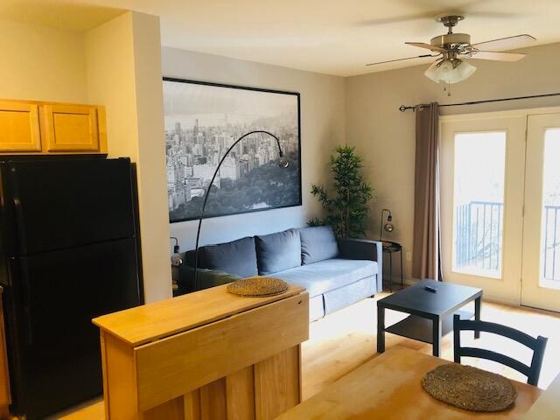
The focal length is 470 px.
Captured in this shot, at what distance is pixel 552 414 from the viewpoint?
102 centimetres

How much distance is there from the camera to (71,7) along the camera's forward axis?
2.96 meters

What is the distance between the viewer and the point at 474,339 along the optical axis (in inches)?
157

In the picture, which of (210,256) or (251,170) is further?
(251,170)

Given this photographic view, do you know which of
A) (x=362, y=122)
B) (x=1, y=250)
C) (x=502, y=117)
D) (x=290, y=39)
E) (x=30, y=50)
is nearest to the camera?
(x=1, y=250)

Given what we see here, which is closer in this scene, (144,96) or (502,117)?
(144,96)

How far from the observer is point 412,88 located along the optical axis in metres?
5.36

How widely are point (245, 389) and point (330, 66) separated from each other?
392cm

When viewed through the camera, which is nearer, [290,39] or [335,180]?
[290,39]

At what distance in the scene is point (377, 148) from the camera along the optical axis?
5770 millimetres

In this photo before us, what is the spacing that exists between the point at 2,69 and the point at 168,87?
1.33 m

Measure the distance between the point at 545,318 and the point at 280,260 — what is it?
8.51ft

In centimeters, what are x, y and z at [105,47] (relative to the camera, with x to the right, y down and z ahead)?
(-125, -116, 334)

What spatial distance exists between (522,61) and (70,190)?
13.9 ft

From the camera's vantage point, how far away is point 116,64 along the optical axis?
3.25 m

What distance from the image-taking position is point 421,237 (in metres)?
5.36

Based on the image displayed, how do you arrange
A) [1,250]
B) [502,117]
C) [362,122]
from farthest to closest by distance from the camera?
1. [362,122]
2. [502,117]
3. [1,250]

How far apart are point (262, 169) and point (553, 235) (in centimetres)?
298

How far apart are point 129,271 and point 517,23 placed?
347 cm

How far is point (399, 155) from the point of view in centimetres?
557

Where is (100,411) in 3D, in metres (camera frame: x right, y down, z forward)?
(-1.15, 1.29, 2.98)

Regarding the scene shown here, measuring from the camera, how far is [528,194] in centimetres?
460

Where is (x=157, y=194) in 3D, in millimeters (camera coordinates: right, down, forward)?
(-866, -109, 3303)
